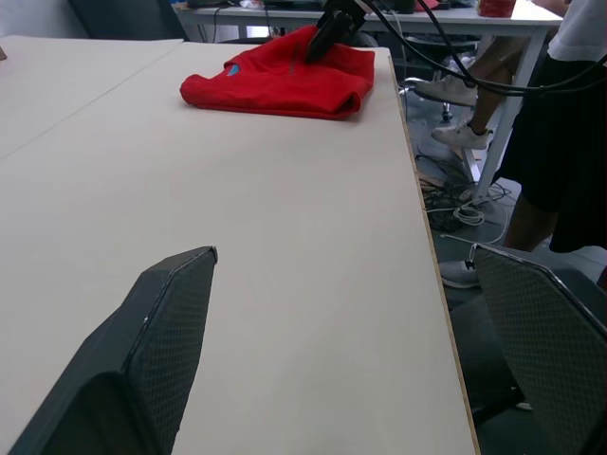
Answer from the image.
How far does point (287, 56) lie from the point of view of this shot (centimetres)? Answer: Close to 50.1 centimetres.
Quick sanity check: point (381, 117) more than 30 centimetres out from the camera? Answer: Yes
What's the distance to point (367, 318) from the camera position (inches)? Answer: Depth: 8.0 inches.
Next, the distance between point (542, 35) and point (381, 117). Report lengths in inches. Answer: About 34.8 inches apart.
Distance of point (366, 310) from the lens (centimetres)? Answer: About 20.9 centimetres.
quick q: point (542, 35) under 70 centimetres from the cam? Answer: No
